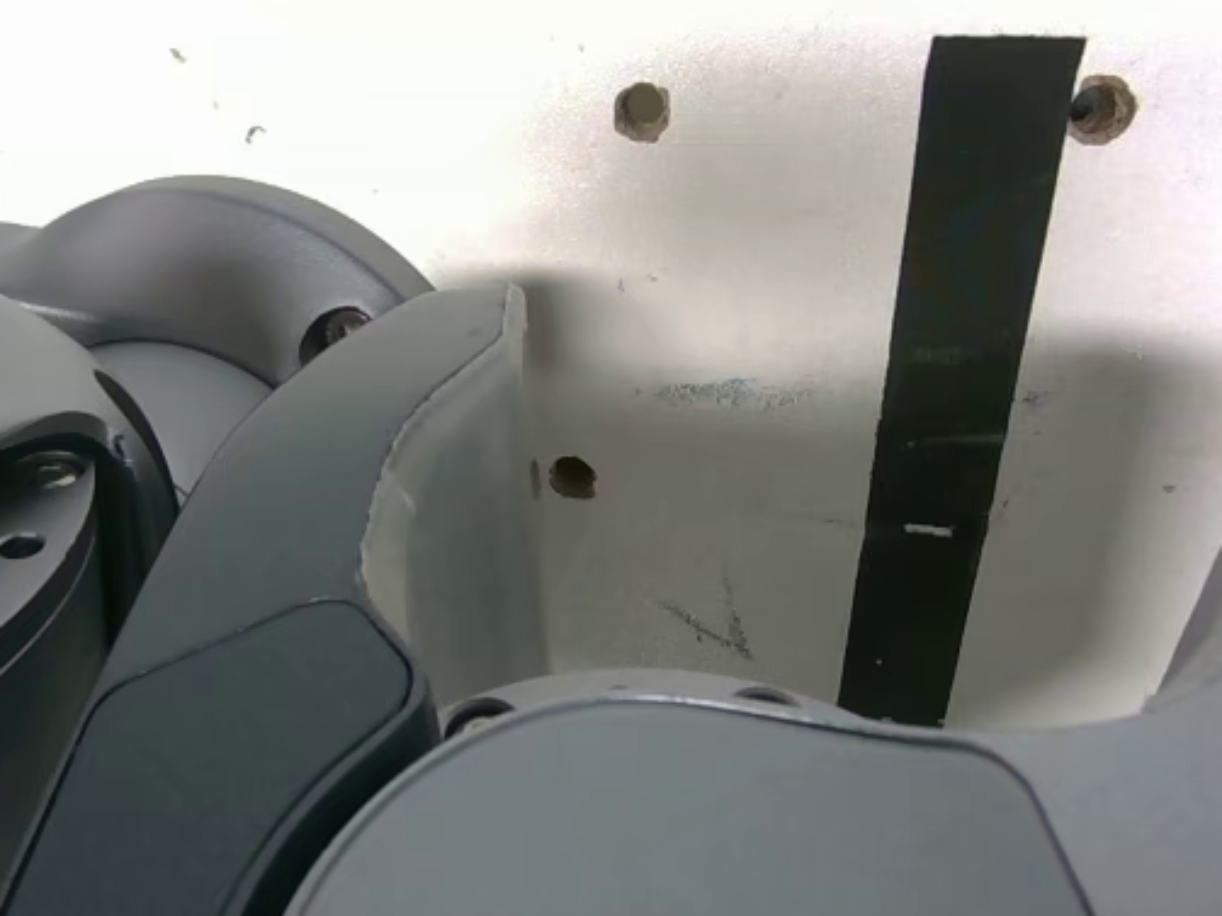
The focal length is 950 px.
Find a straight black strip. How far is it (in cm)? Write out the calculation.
Position in the image: (960, 387)
Edges: (890, 360), (1016, 385)
Size in the image = sqrt((1016 - 890)^2 + (385 - 360)^2) = 128 px
True size: about 2.0 cm
Depth = focal length * true size / size in the image = 950 * 2.0 / 128 = 14.8 cm
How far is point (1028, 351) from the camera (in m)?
0.15
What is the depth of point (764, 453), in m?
0.17
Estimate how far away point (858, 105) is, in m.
0.14
